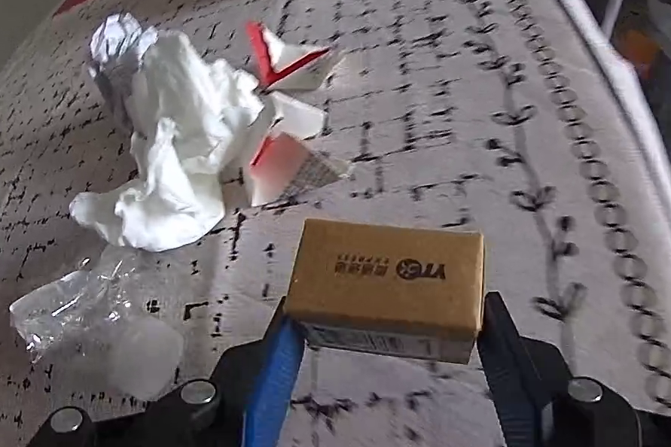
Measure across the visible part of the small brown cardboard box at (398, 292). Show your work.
Real size ≈ 4.4 cm
Endpoints: (290, 282), (483, 300)
Size in pixels = √((483 - 290)² + (300 - 282)²) = 194 px
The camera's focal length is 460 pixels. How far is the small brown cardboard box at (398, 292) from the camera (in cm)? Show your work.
Depth = focal length · real size / size in pixels = 460 · 4.4 / 194 = 10.4 cm
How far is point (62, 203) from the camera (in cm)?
24.8
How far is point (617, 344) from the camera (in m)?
0.138
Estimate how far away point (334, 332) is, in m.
0.104
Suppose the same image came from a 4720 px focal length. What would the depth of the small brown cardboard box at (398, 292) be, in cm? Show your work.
Depth = focal length · real size / size in pixels = 4720 · 4.4 / 194 = 107.1 cm
